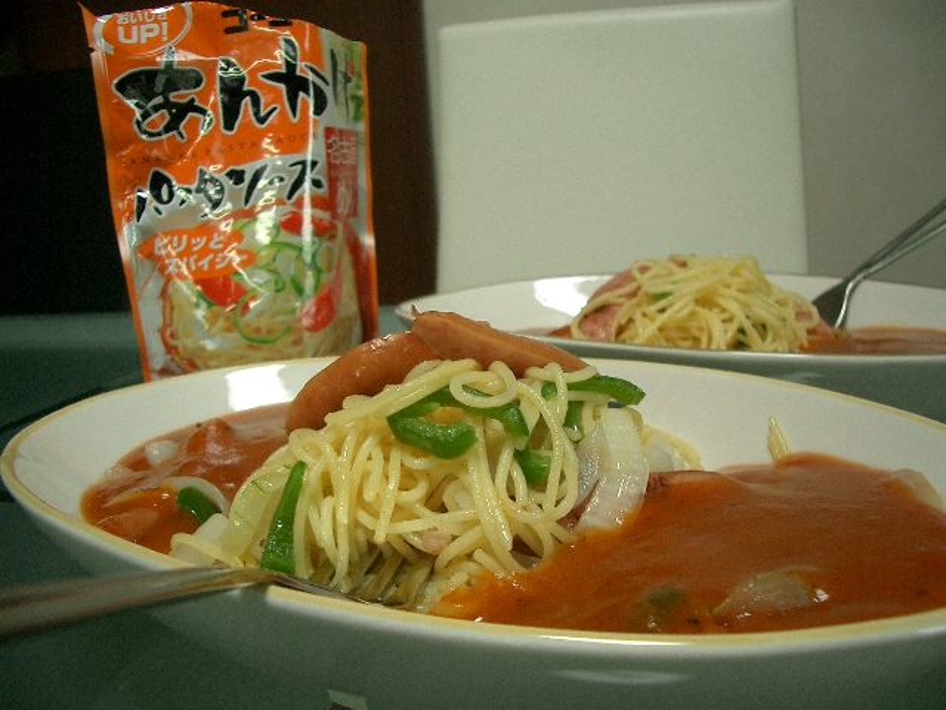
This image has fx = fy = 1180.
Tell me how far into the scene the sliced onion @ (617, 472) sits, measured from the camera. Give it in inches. about 13.2 in
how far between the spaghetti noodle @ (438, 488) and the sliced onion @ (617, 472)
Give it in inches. about 2.0 in
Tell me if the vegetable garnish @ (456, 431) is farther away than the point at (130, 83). no
